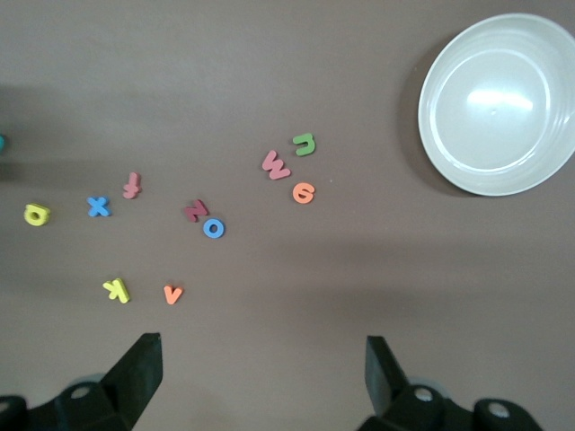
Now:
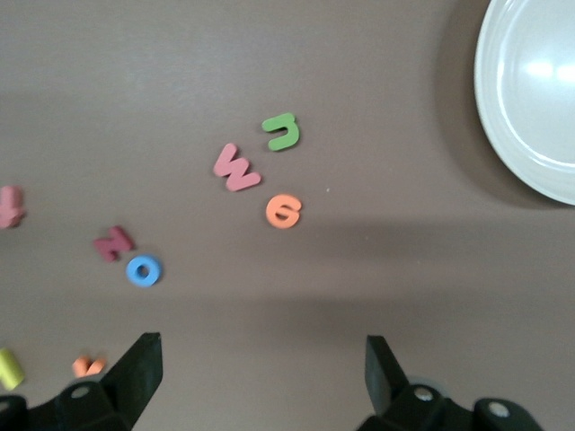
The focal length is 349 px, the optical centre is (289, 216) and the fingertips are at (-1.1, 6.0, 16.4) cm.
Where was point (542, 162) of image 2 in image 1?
[460, 167]
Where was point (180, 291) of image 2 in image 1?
[235, 242]
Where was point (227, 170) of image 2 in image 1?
[270, 166]
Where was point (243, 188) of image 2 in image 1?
[279, 178]
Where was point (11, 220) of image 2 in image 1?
[134, 194]
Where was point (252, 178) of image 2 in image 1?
[285, 172]
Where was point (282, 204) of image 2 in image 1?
[303, 188]
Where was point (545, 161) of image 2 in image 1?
[463, 166]
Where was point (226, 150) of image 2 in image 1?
[270, 154]
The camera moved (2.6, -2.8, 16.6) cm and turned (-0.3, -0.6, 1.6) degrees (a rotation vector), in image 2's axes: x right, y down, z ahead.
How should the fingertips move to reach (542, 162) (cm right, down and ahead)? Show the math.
Match in image 1: (460, 167)
Lens distortion: small
With the camera's turn undone = (460, 167) rotated by (0.3, 0.6, -1.6) degrees = (463, 160)
Disparity in x = 463 - 542 = -79 px
Pixels from centre = 463 - 289 = 174 px
Depth = (focal length · move right - pixels from centre · move ahead) / disparity = (349 · 2.6 - 174 · 16.6) / (-79) = (907.4 - 2888.4) / (-79) = -1981 / (-79) = 25.1 cm
Right of the camera ≈ 18.4 cm
Down from the camera ≈ -4.0 cm
Offset = (right, down, depth) - fingertips = (18.4, -4.0, 25.1) - (-1.1, 6.0, 16.4) = (19.5, -10.0, 8.7) cm
If I closed now, would that point be between the fingertips? no
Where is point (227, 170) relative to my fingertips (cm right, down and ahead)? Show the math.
Match in image 1: (270, 166)
Lens distortion: small
With the camera's turn undone = (270, 166) rotated by (0.3, 0.6, -1.6) degrees = (272, 165)
Disparity in x = 272 - 227 = 45 px
Pixels from centre = 272 - 289 = -17 px
Depth = (focal length · move right - pixels from centre · move ahead) / disparity = (349 · 2.6 - (-17) · 16.6) / 45 = (907.4 - (-282.2)) / 45 = 1189.6 / 45 = 26.4 cm
Right of the camera = (x - centre x) · depth / focal length = (227 - 289) · 26.4 / 349 = -4.7 cm
Down from the camera = (y - centre y) · depth / focal length = (170 - 216) · 26.4 / 349 = -3.5 cm
Offset = (right, down, depth) - fingertips = (-4.7, -3.5, 26.4) - (-1.1, 6.0, 16.4) = (-3.6, -9.5, 10.0) cm
If I closed now, would that point be between the fingertips? no
